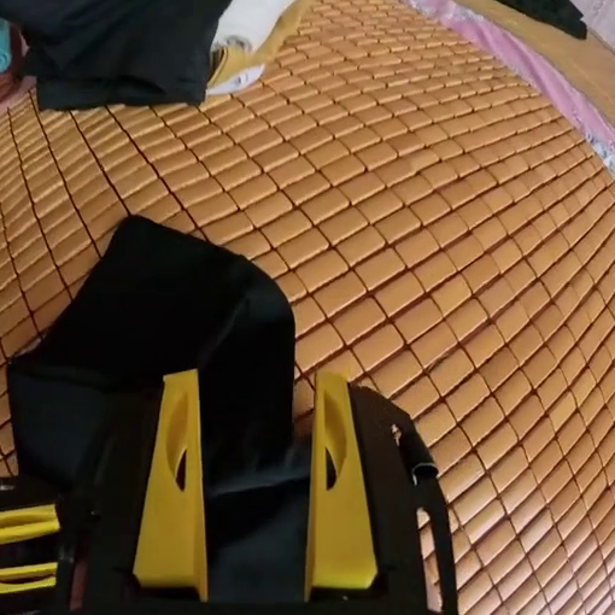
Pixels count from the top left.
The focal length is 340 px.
How far is the surface at x=487, y=180 to the surface at x=454, y=439, in centimetres?
=> Around 26.0 cm, point to point.
From the camera, how far is the surface at x=109, y=85, in centimetres?
=> Approximately 27.6 cm.
Of the surface at x=454, y=439 and the surface at x=81, y=103, which lies nearer to the camera?
=> Pretty sure it's the surface at x=454, y=439.
At what distance from the camera does the surface at x=487, y=180 appear, in centimetres?
=> It's 32.6 cm away.
I'd like the distance from the camera to the surface at x=397, y=221. I need it in centimetres.
=> 28.9 cm.
